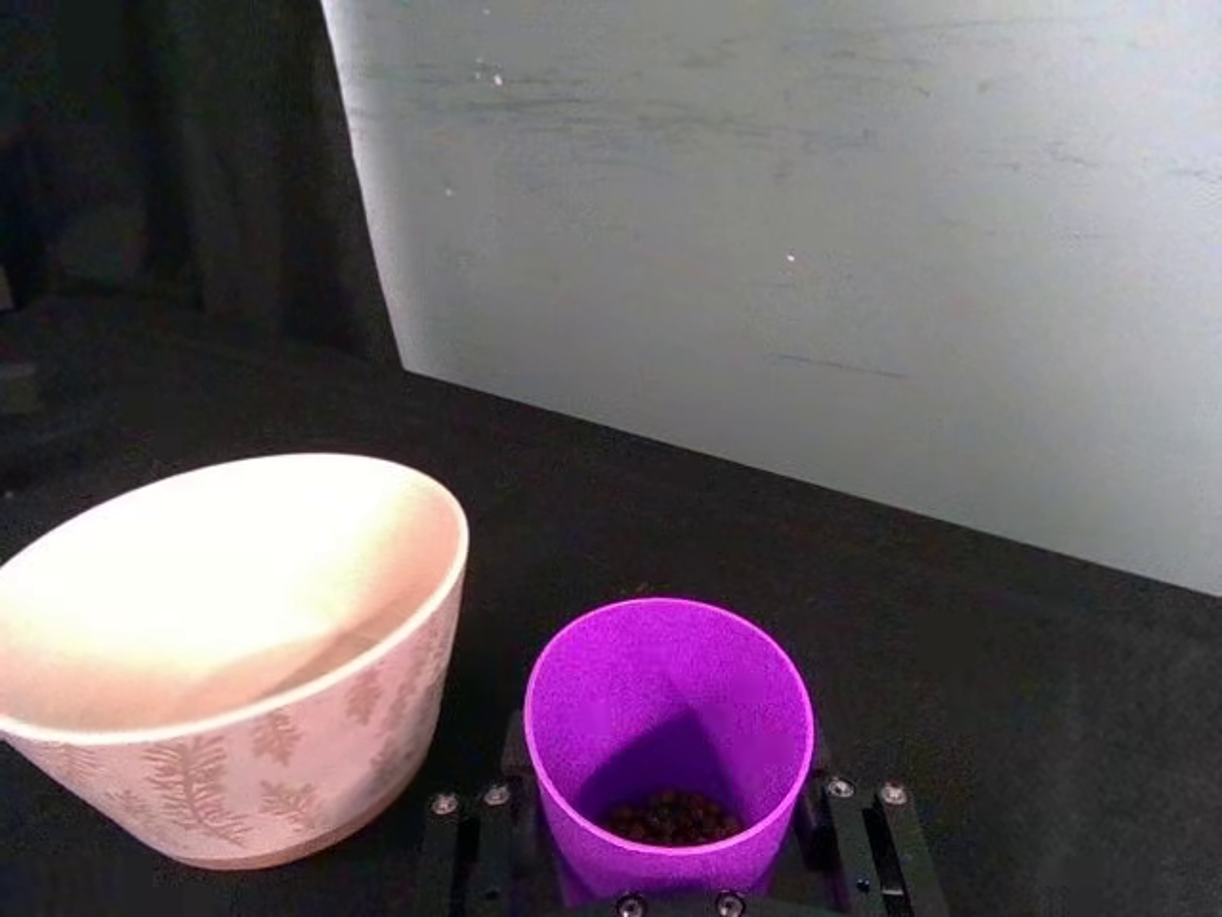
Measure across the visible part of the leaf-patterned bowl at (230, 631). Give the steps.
Real size: about 13.0 cm
Opposite edges: (234, 463), (234, 868)
Apparent size = 868 - 463 = 405 px
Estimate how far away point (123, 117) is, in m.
0.71
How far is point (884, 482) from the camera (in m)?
0.70
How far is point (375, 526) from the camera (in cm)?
27.1
